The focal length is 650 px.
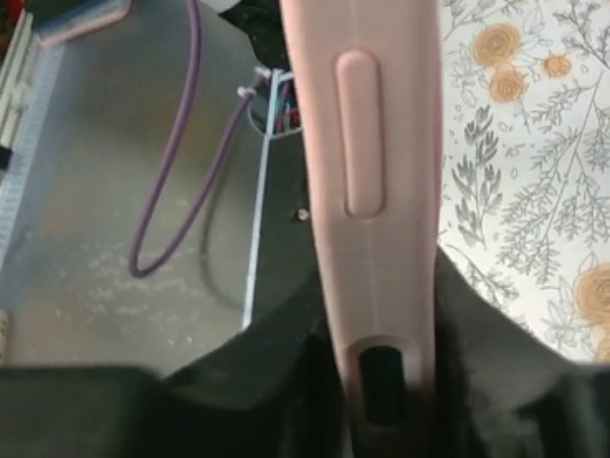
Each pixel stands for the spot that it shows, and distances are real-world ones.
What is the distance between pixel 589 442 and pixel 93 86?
80.3cm

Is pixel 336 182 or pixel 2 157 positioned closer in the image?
pixel 336 182

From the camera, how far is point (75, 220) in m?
0.69

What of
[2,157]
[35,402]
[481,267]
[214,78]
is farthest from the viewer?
[2,157]

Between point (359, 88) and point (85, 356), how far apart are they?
1.963 feet

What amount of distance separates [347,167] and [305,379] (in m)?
0.02

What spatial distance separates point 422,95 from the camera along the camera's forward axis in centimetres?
6.4

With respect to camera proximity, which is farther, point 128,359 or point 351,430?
point 128,359

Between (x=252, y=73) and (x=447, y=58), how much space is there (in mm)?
205

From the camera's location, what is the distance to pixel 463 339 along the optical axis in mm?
87

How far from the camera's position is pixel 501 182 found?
0.44 meters

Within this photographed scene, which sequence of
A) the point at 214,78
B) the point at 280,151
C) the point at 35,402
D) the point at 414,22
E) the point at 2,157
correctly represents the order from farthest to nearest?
the point at 2,157, the point at 214,78, the point at 280,151, the point at 414,22, the point at 35,402

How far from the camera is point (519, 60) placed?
46.7 centimetres

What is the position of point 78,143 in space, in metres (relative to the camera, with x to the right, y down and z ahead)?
(-0.247, -0.096, 0.744)

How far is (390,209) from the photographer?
7.2cm

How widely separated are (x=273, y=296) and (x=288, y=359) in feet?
1.43

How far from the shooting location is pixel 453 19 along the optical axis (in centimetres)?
51.6

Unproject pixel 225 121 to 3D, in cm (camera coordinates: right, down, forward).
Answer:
(-7.4, -10.3, 62.4)

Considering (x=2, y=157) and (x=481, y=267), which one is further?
(x=2, y=157)

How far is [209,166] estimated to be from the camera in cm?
61.5

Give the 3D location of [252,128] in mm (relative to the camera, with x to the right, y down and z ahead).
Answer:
(-47, -93, 600)

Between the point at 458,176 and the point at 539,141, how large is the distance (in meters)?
0.06

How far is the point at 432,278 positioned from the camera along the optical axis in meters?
0.08
